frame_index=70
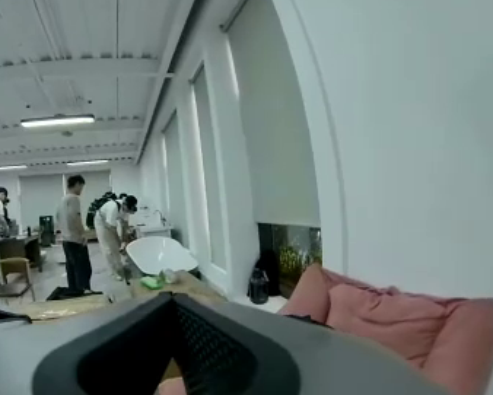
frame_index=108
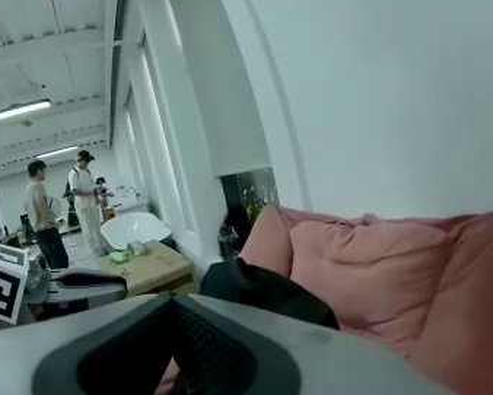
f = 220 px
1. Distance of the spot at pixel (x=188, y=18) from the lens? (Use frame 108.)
1.13 m
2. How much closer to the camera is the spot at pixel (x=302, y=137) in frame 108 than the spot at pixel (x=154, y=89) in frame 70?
2.06 m
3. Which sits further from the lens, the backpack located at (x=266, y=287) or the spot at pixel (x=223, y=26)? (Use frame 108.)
the spot at pixel (x=223, y=26)
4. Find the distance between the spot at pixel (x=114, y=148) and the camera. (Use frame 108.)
3.88 m
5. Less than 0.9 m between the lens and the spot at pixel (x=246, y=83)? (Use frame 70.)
no
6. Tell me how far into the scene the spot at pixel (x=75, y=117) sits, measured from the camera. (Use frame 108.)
3.19 m
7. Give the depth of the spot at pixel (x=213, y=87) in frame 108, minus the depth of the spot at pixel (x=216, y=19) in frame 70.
-0.34 m
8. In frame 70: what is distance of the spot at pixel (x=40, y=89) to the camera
1.94 m
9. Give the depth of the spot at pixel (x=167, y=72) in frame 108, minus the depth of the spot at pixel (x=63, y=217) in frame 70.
-0.63 m
